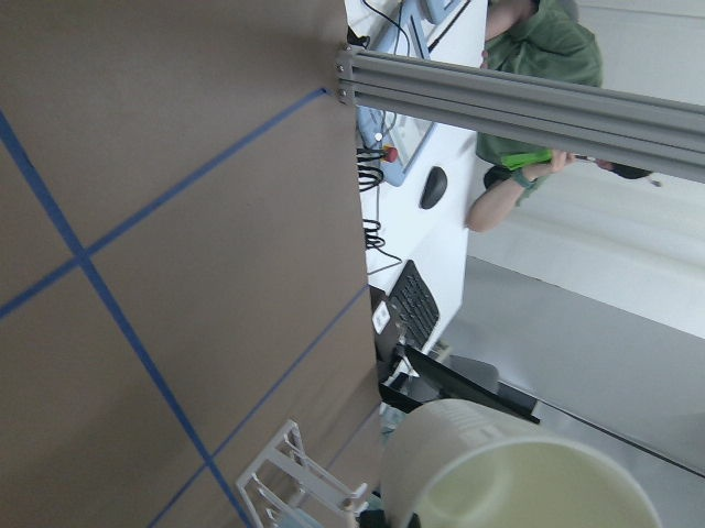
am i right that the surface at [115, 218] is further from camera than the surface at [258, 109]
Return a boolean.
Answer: False
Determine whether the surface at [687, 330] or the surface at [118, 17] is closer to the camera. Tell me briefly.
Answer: That would be the surface at [118, 17].
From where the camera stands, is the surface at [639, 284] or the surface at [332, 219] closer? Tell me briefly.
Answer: The surface at [332, 219], it seems.
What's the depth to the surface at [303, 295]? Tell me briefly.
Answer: Roughly 29.8 in from the viewpoint.
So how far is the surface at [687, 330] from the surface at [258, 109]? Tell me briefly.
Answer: Straight line: 85.7 in.
